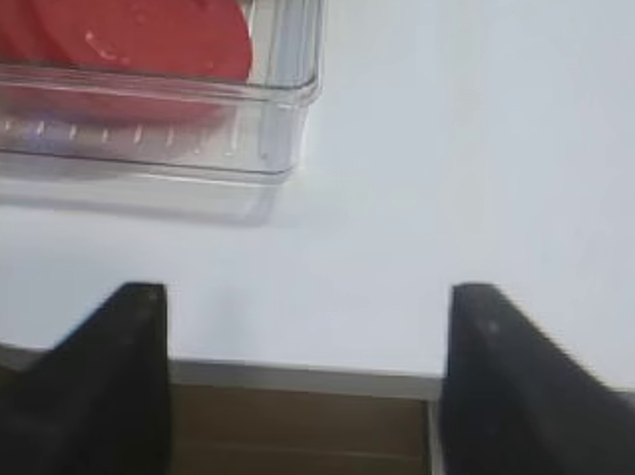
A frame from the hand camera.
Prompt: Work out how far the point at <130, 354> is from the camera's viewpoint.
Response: About 9.7 centimetres

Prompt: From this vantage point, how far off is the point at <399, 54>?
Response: About 36.9 centimetres

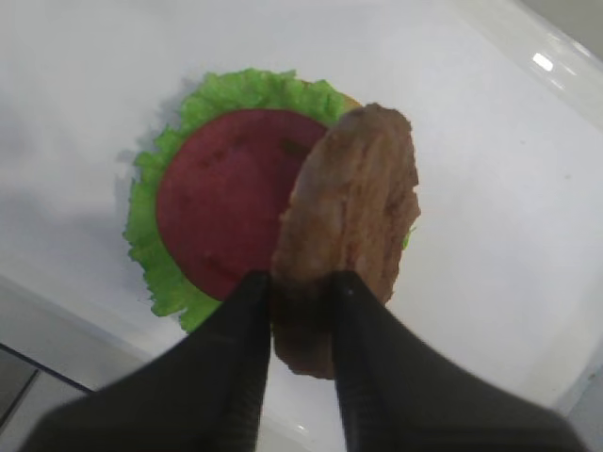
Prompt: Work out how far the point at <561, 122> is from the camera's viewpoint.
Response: About 22.2 centimetres

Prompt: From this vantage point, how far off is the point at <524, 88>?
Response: About 21.8 centimetres

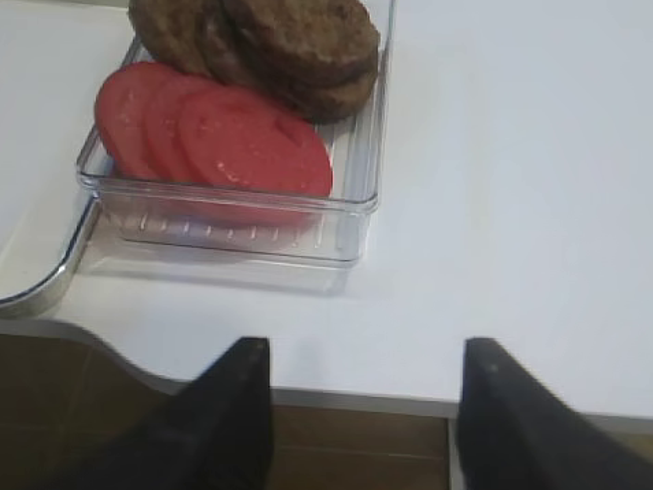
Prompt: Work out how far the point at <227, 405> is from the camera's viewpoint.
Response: About 9.0 centimetres

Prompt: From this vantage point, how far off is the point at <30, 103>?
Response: About 39.5 centimetres

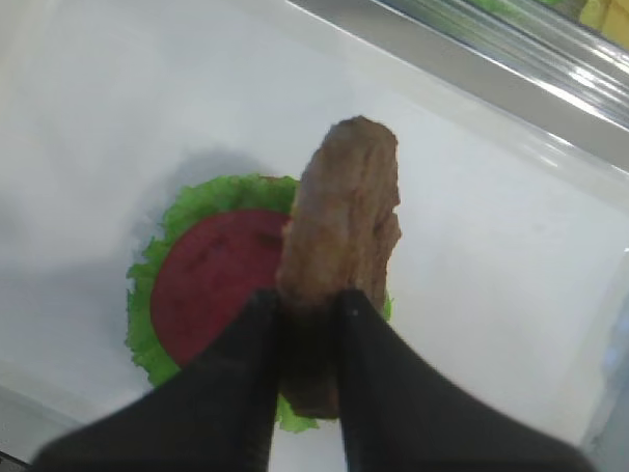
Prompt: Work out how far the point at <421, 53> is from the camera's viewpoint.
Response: About 24.2 centimetres

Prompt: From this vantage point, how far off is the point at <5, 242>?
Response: About 24.3 centimetres

